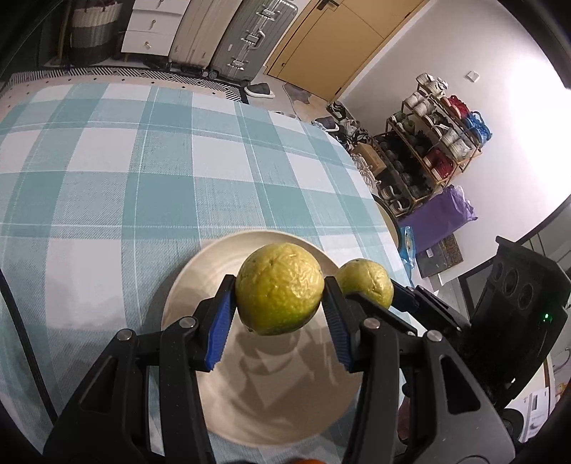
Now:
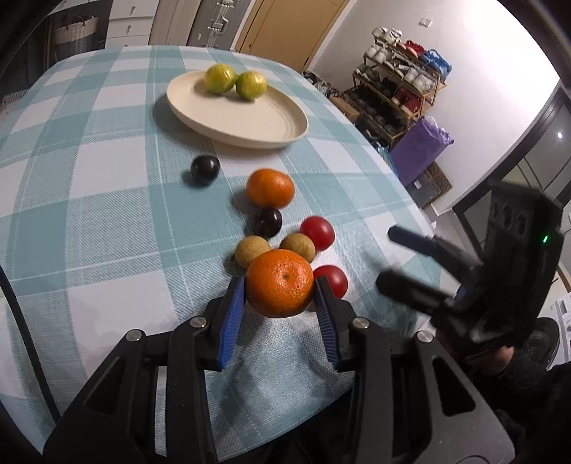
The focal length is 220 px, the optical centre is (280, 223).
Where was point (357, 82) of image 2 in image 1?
[389, 128]
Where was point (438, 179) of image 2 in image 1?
[450, 250]
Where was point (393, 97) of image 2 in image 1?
[425, 157]
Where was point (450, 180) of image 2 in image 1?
[462, 254]
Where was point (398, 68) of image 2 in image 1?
[438, 126]
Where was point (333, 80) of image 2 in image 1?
[363, 118]
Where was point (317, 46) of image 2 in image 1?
[352, 77]
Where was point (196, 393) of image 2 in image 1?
on the gripper
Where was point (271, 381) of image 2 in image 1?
out of view
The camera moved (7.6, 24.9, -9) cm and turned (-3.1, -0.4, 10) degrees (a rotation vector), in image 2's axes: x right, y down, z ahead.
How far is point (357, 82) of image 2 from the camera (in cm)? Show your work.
Same point in image 1: (389, 128)
Lens distortion: too large to triangulate
Estimated depth: about 167.2 cm
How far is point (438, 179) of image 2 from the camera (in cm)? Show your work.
Same point in image 1: (450, 250)
Lens distortion: too large to triangulate
Estimated depth: about 132.7 cm
